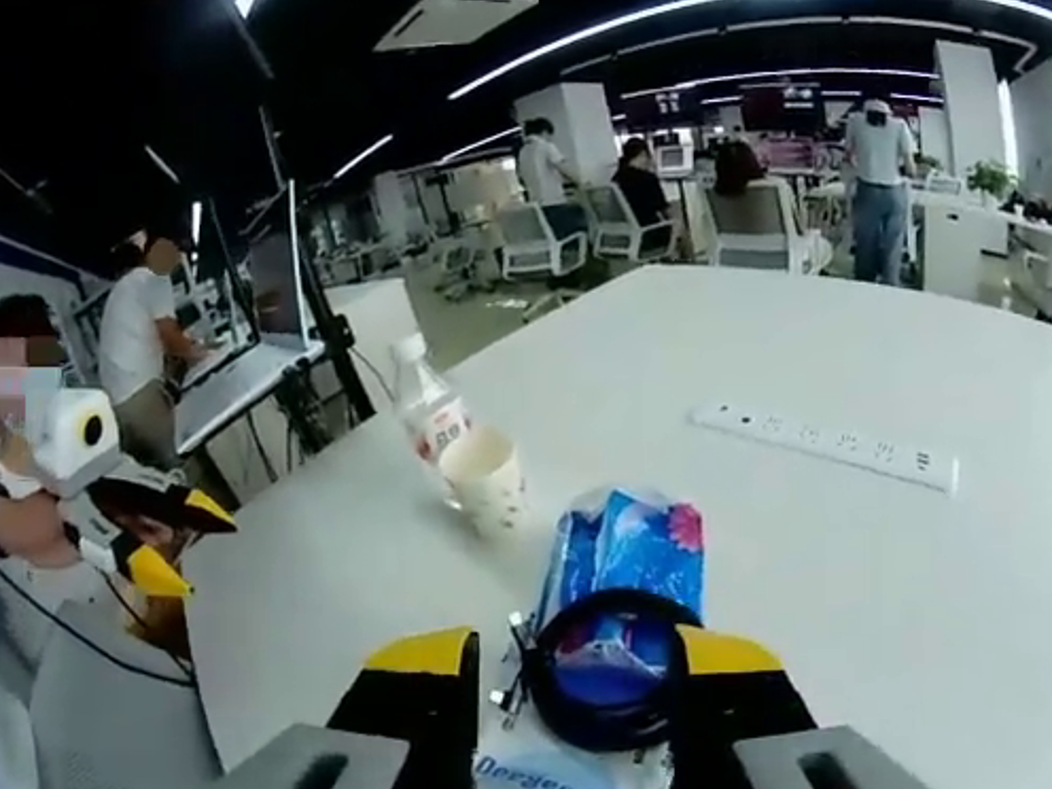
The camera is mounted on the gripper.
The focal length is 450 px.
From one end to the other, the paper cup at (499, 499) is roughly 9.4 cm.
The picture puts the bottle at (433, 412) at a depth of 37.0 cm.
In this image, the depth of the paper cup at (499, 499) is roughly 34.7 cm.
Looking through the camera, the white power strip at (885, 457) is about 34.1 cm away.
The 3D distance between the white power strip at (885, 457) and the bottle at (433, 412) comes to 41.5 cm.
